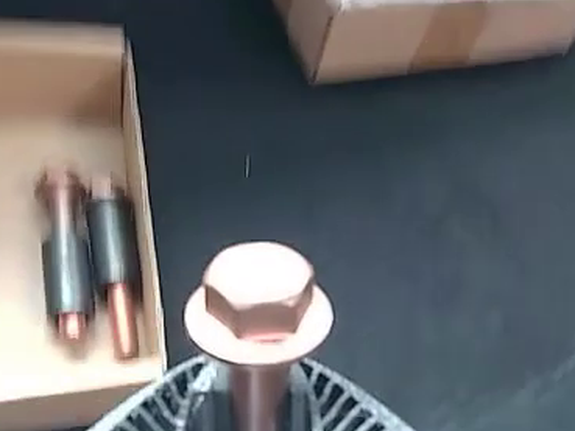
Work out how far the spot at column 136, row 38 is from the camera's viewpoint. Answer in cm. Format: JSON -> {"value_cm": 35.1}
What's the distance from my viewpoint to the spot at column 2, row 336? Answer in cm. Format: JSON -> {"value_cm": 25.6}
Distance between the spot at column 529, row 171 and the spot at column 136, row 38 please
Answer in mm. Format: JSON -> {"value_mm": 212}
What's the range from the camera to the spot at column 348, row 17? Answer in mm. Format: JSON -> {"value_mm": 353}
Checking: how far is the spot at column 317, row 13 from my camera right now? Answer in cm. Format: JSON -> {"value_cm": 35.8}
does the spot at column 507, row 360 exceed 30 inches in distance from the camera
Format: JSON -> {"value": false}
